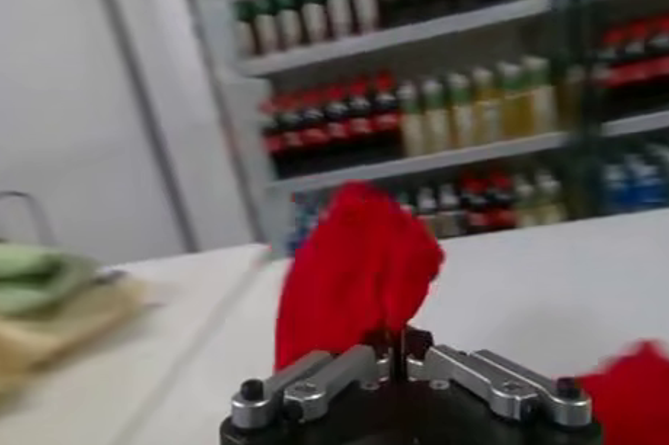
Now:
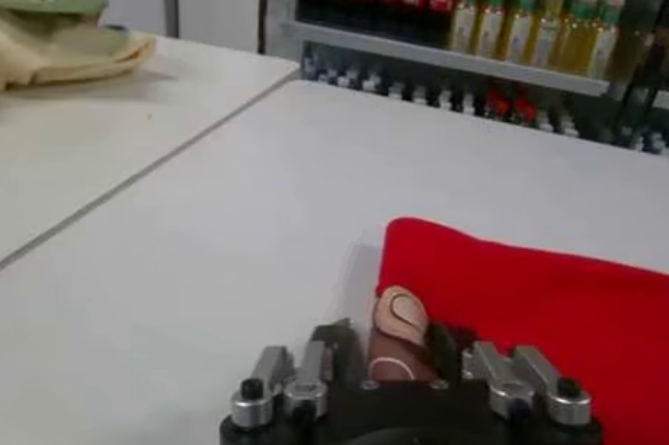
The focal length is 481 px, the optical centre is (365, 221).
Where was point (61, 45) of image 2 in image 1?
[68, 318]
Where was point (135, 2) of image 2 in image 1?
[144, 206]
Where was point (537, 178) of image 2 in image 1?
[470, 291]
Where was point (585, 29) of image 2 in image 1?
[520, 97]
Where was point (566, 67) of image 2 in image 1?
[517, 133]
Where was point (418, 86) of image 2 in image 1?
[400, 193]
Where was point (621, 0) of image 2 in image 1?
[544, 62]
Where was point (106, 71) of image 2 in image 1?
[109, 322]
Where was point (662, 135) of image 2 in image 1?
[636, 154]
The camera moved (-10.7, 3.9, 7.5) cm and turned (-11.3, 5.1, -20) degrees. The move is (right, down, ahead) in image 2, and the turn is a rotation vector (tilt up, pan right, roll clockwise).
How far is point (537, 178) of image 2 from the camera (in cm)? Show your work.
Match in image 1: (470, 291)
Lens distortion: small
With the camera's turn undone = (470, 291) rotated by (11.3, -5.1, 20) degrees = (412, 221)
Disparity in x = 412 − 537 = -125 px
Pixels from centre = 412 − 365 = 47 px
Depth = (focal length × move right − pixels from centre × move ahead) / disparity = (481 × (-10.7) − 47 × 7.5) / (-125) = (-5146.7 − 352.5) / (-125) = -5499.2 / (-125) = 44.0 cm
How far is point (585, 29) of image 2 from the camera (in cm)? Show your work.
Match in image 1: (520, 97)
Lens distortion: small
With the camera's turn undone = (520, 97) rotated by (11.3, -5.1, 20) degrees = (533, 54)
Disparity in x = 533 − 585 = -52 px
Pixels from centre = 533 − 365 = 168 px
Depth = (focal length × move right − pixels from centre × move ahead) / disparity = (481 × (-10.7) − 168 × 7.5) / (-52) = (-5146.7 − 1260) / (-52) = -6406.7 / (-52) = 123.2 cm
